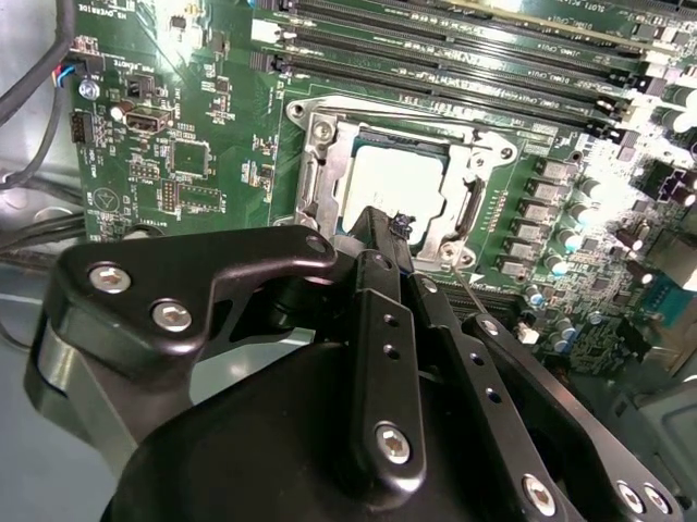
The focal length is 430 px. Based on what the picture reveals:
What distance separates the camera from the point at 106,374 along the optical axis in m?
0.07

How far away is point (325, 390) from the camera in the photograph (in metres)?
0.08

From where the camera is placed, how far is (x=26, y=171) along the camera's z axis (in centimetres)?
21.0

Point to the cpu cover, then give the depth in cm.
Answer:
(325, 165), 18.9 cm

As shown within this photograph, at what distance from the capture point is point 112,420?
0.07 metres

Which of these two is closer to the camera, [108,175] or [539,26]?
[539,26]

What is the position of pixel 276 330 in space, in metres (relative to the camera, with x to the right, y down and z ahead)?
(-0.018, 0.018, 0.108)

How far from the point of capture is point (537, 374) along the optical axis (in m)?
0.10

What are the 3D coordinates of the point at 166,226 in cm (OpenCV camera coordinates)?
(-8.9, -1.6, 21.2)

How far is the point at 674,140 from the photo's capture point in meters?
0.19

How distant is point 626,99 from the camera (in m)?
0.17

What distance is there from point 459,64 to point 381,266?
10.1cm

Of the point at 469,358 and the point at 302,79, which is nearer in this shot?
the point at 469,358

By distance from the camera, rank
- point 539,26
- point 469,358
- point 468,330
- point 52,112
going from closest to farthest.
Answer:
1. point 469,358
2. point 468,330
3. point 539,26
4. point 52,112

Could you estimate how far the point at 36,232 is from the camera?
0.22 meters

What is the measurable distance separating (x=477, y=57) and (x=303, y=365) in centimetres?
14.7

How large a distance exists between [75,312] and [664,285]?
0.26 meters
